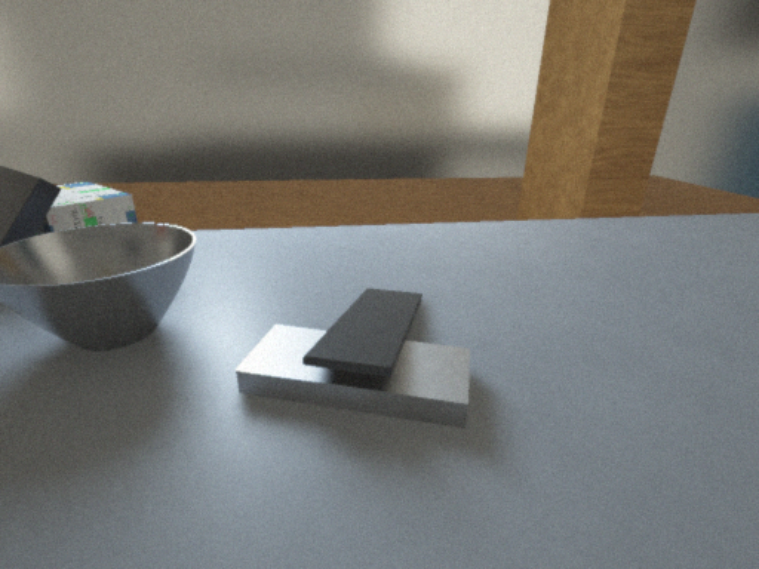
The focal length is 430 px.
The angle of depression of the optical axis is 24 deg.
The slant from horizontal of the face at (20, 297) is 71 deg.
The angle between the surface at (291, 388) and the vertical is 0 deg.
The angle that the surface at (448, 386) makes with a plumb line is 90 deg.
